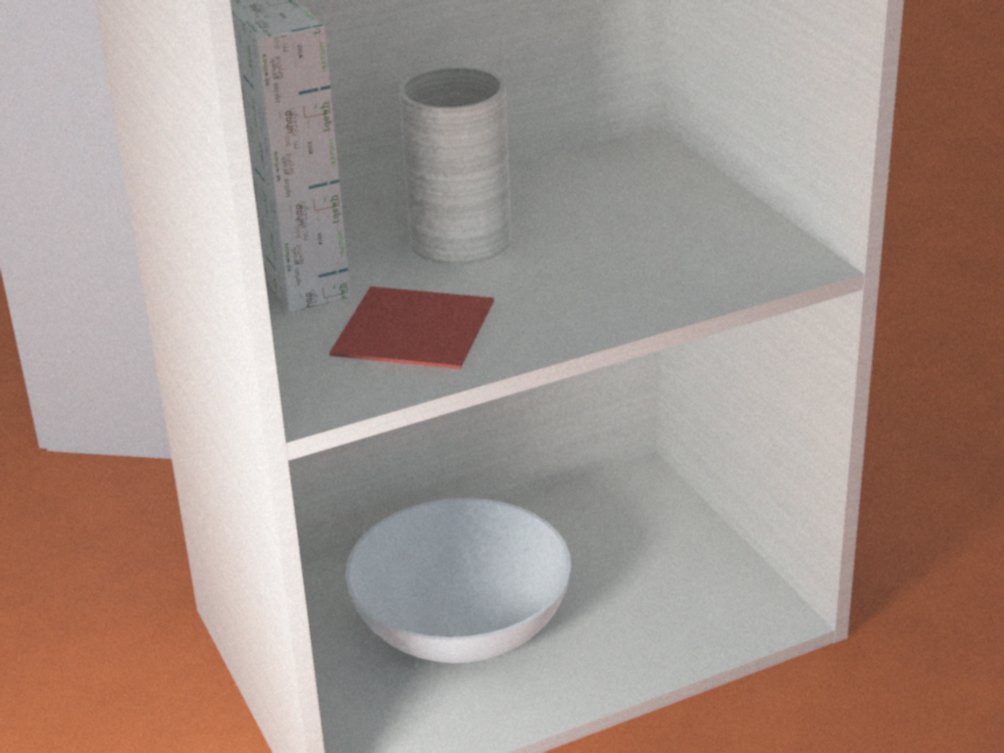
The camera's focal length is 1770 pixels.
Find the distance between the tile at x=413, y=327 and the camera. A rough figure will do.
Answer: 107 centimetres
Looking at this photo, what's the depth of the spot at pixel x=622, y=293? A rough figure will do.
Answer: 110 centimetres
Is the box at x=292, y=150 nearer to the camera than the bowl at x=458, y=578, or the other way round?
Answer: the box
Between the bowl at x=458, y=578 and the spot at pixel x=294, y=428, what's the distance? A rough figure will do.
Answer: 37 centimetres
